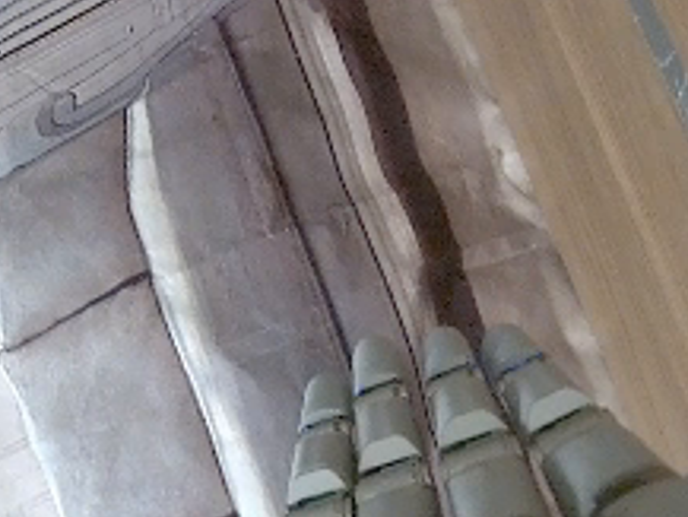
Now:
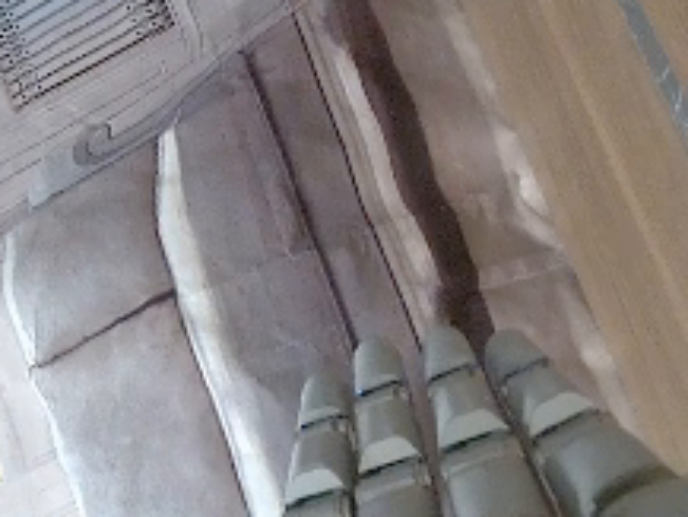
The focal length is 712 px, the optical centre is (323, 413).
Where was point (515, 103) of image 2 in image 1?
[499, 76]
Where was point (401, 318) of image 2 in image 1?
[384, 300]
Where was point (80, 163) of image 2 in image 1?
[45, 134]
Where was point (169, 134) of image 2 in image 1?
[140, 105]
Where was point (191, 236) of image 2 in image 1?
[166, 213]
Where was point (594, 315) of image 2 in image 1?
[578, 295]
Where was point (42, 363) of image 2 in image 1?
[11, 347]
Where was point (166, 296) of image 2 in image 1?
[140, 277]
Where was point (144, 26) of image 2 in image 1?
out of view
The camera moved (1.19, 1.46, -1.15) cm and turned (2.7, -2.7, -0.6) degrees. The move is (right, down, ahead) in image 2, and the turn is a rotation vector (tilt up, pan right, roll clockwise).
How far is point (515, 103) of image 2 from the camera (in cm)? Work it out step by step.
Same point in image 1: (499, 76)
Lens distortion: small, but non-square pixels can throw off triangulation
Depth ≈ 55.7 cm
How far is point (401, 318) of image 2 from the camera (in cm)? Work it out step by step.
Same point in image 1: (384, 300)
Lens distortion: small, but non-square pixels can throw off triangulation
Depth ≈ 55.8 cm
